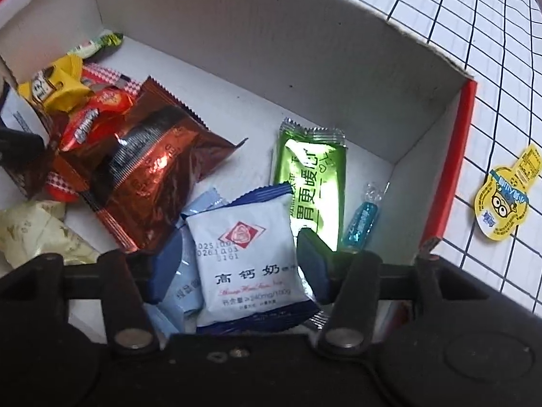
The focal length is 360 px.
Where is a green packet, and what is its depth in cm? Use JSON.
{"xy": [309, 181], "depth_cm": 21.2}
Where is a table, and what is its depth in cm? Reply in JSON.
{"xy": [487, 65], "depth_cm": 30.2}
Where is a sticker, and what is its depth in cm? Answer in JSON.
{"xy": [508, 200], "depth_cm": 22.5}
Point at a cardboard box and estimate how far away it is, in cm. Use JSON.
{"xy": [295, 17], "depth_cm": 18.9}
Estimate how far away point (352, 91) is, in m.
0.21
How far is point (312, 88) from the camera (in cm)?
22.7
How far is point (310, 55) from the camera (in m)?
0.20
